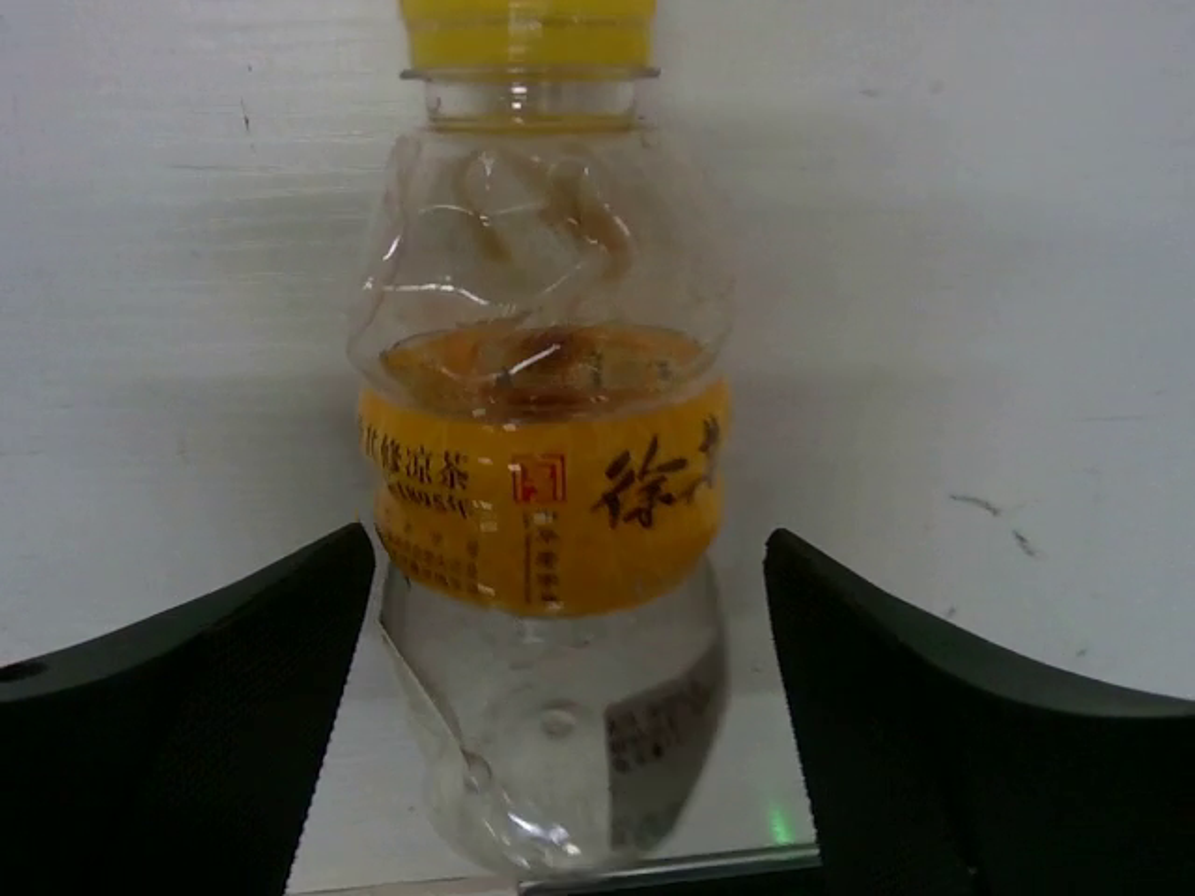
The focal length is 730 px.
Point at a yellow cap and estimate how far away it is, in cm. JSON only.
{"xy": [450, 32], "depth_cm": 10.2}
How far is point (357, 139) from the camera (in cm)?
11.3
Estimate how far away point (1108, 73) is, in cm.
12.1
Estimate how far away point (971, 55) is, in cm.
11.7
